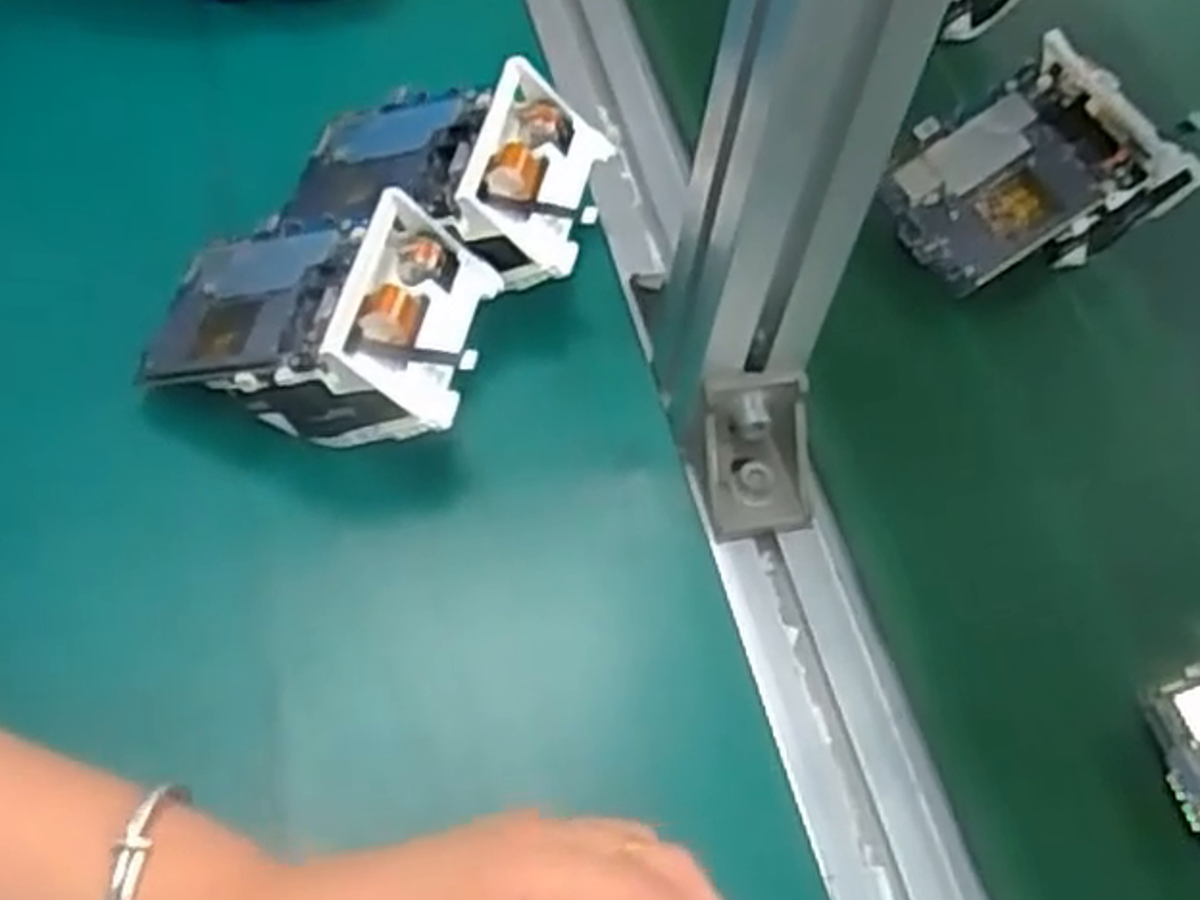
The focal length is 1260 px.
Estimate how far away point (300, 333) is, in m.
0.410
